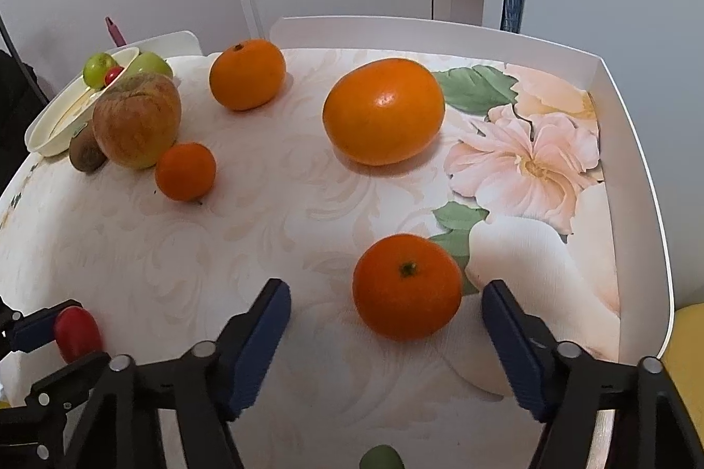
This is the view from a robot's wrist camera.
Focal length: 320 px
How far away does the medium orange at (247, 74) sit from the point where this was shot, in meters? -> About 0.181m from the camera.
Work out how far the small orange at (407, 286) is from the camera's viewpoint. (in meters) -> Approximately 0.095m.
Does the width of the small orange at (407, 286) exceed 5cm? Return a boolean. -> False
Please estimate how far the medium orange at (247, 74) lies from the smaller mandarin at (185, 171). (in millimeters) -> I'd say 80mm.
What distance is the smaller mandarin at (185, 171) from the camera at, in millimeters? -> It's 140mm away.
